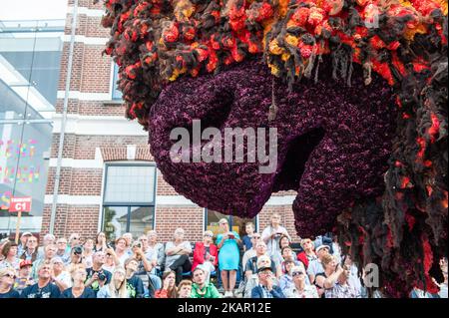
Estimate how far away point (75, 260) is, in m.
5.742
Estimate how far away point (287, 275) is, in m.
5.102
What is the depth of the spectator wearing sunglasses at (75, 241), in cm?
621.9
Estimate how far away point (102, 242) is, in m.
6.293
